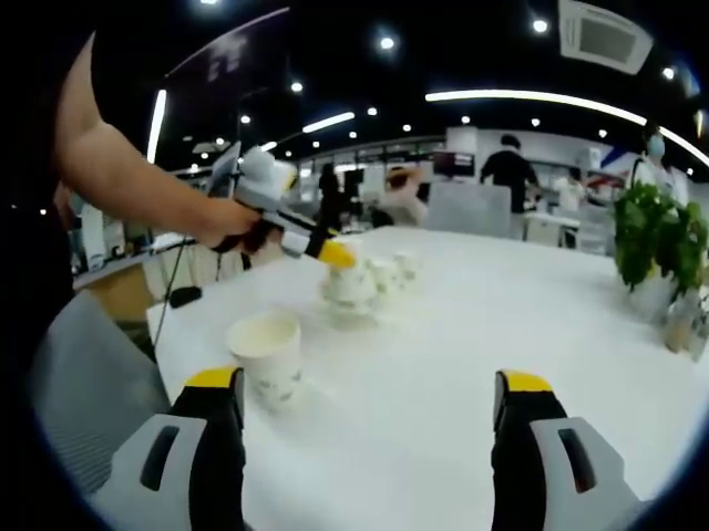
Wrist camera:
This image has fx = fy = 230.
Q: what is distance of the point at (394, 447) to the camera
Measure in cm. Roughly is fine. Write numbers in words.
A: Sixteen centimetres.
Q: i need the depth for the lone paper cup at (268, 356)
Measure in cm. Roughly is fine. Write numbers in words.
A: Seventeen centimetres.
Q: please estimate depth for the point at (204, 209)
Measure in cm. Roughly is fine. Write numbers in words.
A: Twenty-five centimetres.
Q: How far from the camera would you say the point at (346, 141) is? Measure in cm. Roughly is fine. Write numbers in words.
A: Five hundred seventeen centimetres.
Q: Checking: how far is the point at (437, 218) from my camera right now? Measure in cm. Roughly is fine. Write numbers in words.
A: One hundred eighteen centimetres.
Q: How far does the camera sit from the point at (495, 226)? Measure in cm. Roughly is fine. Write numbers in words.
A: One hundred one centimetres.
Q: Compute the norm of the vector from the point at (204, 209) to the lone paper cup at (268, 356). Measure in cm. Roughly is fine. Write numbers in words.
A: Twenty-two centimetres.
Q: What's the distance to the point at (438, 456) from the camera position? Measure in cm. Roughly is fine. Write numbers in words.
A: Fifteen centimetres.
